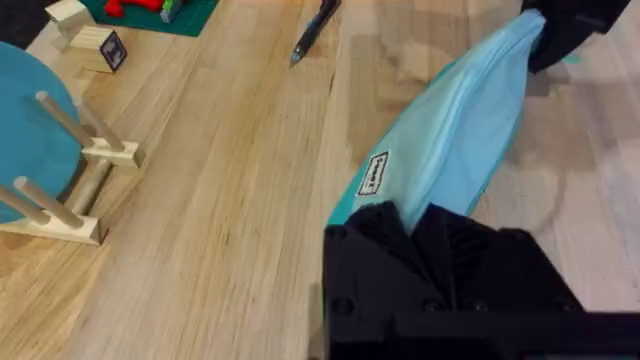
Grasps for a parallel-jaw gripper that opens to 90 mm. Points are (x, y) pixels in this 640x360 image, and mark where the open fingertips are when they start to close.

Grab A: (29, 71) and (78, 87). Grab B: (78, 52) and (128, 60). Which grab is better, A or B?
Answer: B

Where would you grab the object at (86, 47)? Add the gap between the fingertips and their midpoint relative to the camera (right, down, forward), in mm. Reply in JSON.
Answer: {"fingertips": [[89, 82], [124, 34]], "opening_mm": 69, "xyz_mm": [-204, -123, 354]}

